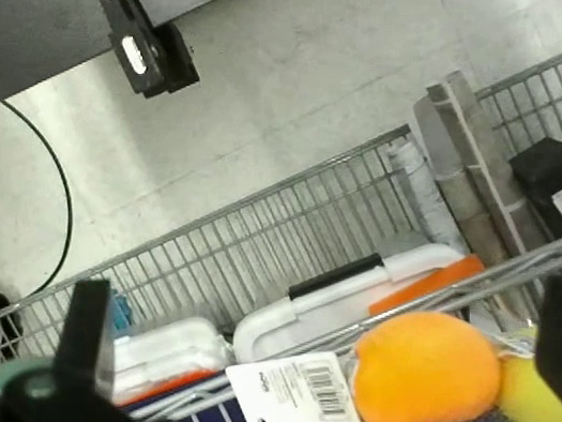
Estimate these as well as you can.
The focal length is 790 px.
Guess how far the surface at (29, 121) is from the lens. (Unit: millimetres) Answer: 1196 millimetres from the camera.
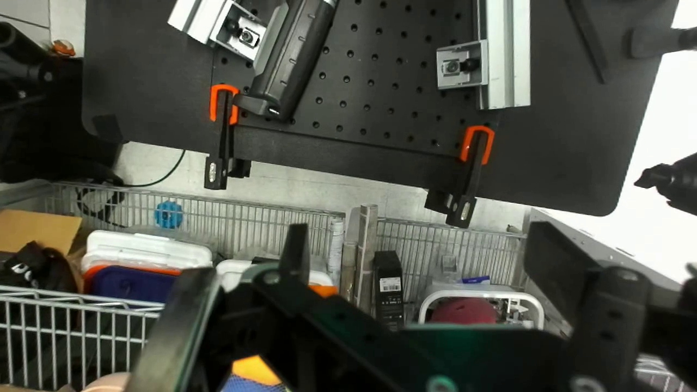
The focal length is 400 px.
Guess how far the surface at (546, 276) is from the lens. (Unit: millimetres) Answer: 147 millimetres from the camera.
